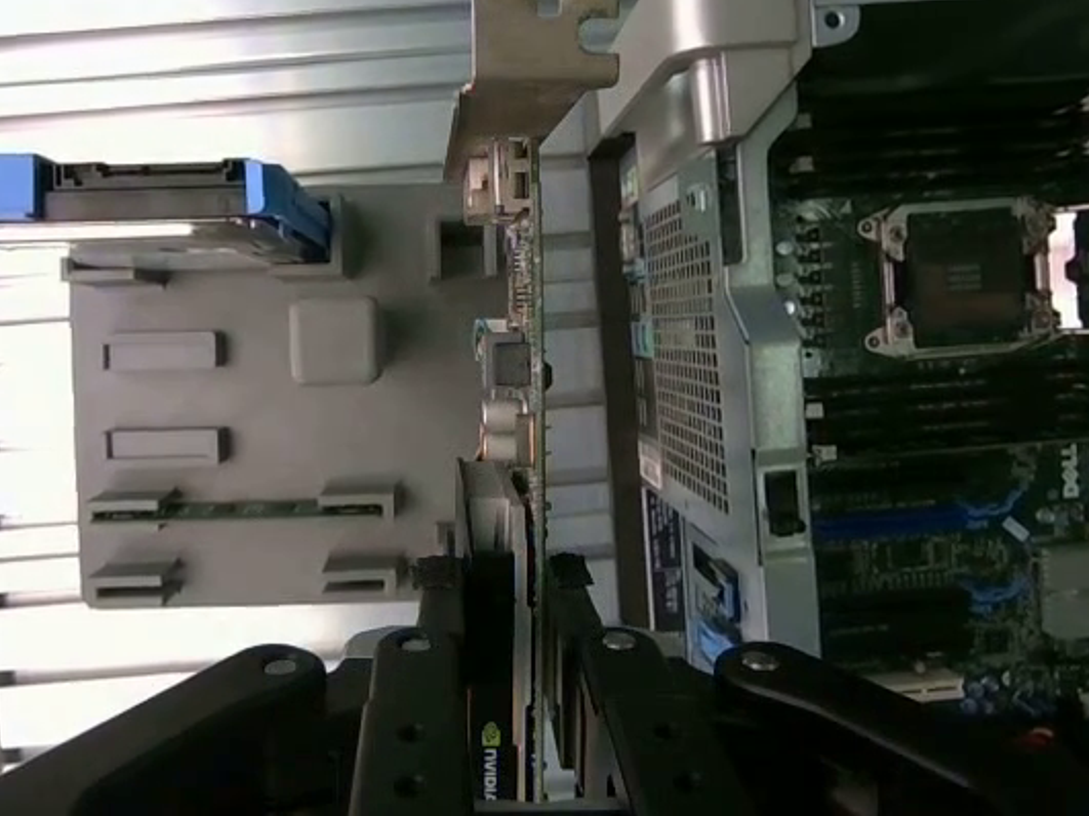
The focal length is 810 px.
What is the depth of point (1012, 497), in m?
0.383
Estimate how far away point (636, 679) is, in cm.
9.8
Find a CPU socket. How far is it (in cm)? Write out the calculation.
Position in the image: (964, 271)
Edges: (882, 284), (1046, 272)
Apparent size = √((1046 − 882)² + (284 − 272)²) = 164 px
Physical size ≈ 8.1 cm
Depth = focal length × physical size / apparent size = 810 × 8.1 / 164 = 40.0 cm
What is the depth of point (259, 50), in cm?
40.6
